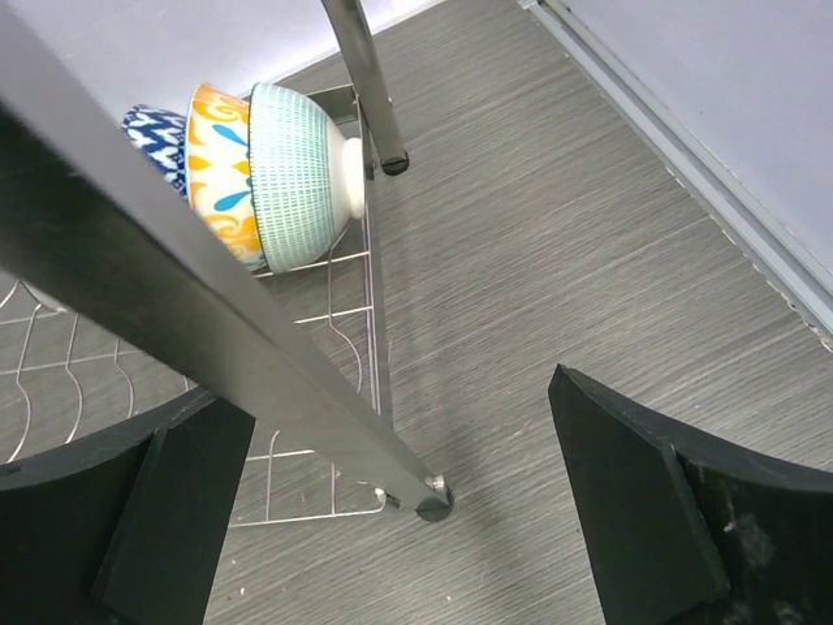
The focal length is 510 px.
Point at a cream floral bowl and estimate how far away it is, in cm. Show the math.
Pixel: (218, 176)
Edge pixels: (187, 181), (250, 174)
Size in the image = sqrt((250 - 187)^2 + (181 - 174)^2) = 63 px
Physical size: about 3.3 cm
Distance from the camera = focal length * physical size / size in the image = 510 * 3.3 / 63 = 26.7 cm
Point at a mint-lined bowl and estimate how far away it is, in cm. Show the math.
Pixel: (307, 169)
Edge pixels: (300, 94), (315, 259)
Size in the image = sqrt((315 - 300)^2 + (259 - 94)^2) = 166 px
Physical size: about 9.4 cm
Distance from the camera = focal length * physical size / size in the image = 510 * 9.4 / 166 = 28.9 cm
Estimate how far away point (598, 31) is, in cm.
47.7
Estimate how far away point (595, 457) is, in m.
0.116
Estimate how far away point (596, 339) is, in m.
0.320
